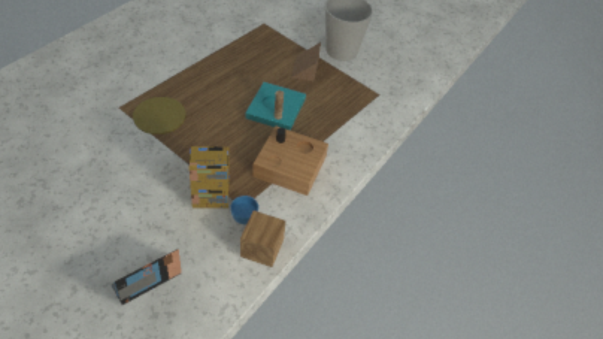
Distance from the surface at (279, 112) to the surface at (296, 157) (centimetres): 10.3 cm
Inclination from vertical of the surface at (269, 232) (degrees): 89 degrees
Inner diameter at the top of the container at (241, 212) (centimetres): 3.8 cm
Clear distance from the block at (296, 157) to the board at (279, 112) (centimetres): 2.5 cm
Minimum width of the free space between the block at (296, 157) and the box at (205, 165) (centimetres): 4.4 cm
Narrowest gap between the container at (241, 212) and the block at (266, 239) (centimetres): 0.9 cm
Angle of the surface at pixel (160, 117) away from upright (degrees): 90 degrees
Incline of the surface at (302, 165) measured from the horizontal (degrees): 0 degrees
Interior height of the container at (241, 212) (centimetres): 1.4 cm
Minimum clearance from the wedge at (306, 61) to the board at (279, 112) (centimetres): 4.6 cm
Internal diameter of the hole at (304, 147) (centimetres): 2.6 cm
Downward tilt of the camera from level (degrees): 50 degrees
